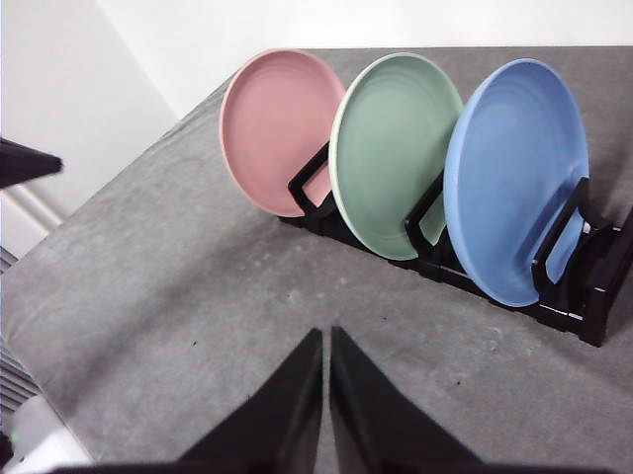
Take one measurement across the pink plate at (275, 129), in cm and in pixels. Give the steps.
Physical size ≈ 18.7 cm
Edges: (249, 197), (299, 50)
Apparent size = sqrt((299 - 249)^2 + (197 - 50)^2) = 155 px
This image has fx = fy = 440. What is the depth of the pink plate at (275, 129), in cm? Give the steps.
Distance from the camera = focal length * physical size / apparent size = 440 * 18.7 / 155 = 53.1 cm
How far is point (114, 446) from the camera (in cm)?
47.0
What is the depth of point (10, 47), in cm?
125.5
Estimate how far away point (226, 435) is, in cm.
7.3
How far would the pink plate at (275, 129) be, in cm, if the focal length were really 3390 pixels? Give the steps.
Distance from the camera = focal length * physical size / apparent size = 3390 * 18.7 / 155 = 409.0 cm
